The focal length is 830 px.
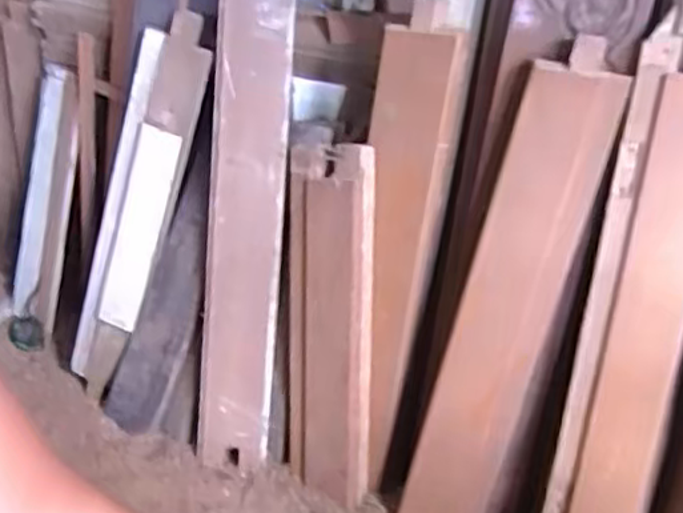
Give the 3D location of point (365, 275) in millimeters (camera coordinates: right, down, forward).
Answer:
(39, 33, 1431)

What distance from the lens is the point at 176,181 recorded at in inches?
59.12

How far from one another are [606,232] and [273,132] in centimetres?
56.1

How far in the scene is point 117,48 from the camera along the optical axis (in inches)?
64.94

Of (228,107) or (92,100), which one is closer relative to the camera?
(228,107)

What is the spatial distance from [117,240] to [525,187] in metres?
0.759

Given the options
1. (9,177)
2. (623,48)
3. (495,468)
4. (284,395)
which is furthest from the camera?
(9,177)

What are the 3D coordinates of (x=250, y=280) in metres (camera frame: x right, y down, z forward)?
(-0.163, 0.043, 1.480)

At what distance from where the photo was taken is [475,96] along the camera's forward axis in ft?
4.502

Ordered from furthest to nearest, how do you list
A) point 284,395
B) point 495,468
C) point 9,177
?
point 9,177
point 284,395
point 495,468

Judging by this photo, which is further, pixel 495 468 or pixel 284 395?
pixel 284 395

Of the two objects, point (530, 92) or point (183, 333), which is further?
point (183, 333)

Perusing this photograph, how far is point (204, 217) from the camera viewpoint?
1526 millimetres

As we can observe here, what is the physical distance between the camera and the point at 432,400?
1.462m

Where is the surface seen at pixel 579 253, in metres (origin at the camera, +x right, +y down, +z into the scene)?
(0.363, -0.001, 1.333)

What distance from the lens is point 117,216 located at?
1567 mm

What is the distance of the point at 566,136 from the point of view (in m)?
1.268

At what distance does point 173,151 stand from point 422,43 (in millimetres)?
459

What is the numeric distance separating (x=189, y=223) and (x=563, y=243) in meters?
0.660

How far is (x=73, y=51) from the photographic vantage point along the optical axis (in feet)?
5.524

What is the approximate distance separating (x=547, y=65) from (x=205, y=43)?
602mm

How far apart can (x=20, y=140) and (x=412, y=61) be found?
39.74 inches

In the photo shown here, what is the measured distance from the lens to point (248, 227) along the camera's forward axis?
147.9 cm
